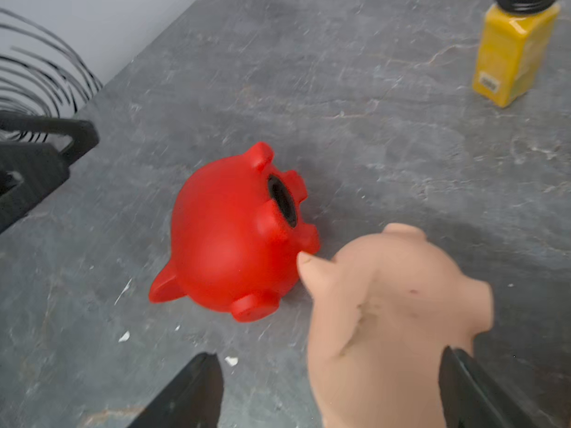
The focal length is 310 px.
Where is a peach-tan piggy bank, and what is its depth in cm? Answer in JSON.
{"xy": [399, 306], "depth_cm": 15.5}
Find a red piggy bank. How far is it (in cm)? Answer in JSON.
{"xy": [241, 234], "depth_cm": 20.2}
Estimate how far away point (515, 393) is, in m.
0.206
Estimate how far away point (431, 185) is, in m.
0.291
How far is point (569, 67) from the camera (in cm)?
31.4
